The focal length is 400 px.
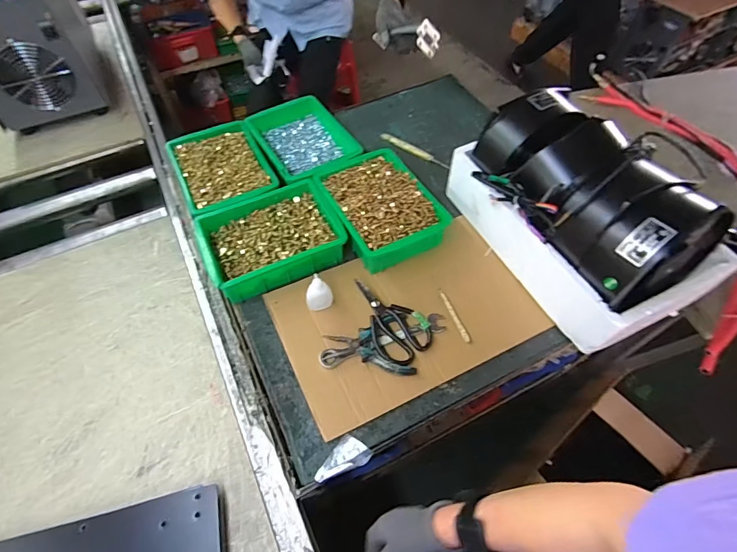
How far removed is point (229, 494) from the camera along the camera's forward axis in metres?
0.569

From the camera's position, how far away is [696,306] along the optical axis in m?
0.801

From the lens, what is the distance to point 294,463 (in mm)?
578

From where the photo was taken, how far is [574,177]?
0.646 metres

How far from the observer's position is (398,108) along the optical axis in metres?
1.086

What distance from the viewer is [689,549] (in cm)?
21.6

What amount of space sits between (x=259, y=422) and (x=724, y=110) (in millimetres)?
1520

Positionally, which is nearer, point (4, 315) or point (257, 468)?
point (257, 468)

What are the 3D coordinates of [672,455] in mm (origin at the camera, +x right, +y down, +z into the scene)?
(823, 487, 1123)

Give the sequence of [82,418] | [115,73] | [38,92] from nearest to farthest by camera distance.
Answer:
1. [82,418]
2. [38,92]
3. [115,73]

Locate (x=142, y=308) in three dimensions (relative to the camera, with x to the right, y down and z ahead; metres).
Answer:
(-0.422, 0.060, 0.733)

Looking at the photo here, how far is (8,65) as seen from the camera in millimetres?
891

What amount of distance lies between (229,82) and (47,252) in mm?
1779

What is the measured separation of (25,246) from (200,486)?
1445 millimetres

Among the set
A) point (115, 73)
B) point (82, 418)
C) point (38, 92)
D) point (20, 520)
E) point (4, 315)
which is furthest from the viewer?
point (115, 73)

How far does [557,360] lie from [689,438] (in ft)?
2.659

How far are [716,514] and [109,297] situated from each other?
86.7 cm

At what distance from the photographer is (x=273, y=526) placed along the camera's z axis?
0.549m

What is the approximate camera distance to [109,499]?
56.1cm

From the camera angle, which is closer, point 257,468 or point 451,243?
point 257,468

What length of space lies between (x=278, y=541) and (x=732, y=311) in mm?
854

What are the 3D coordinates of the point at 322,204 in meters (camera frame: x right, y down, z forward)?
(-0.090, -0.141, 0.784)

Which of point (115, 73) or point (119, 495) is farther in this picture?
point (115, 73)
